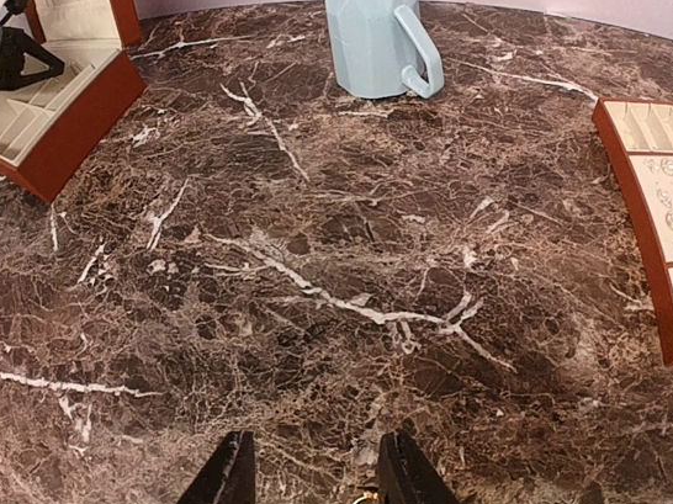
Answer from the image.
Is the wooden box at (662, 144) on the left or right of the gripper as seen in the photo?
right
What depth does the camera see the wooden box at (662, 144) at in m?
0.245
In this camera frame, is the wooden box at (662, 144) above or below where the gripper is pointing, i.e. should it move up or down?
up
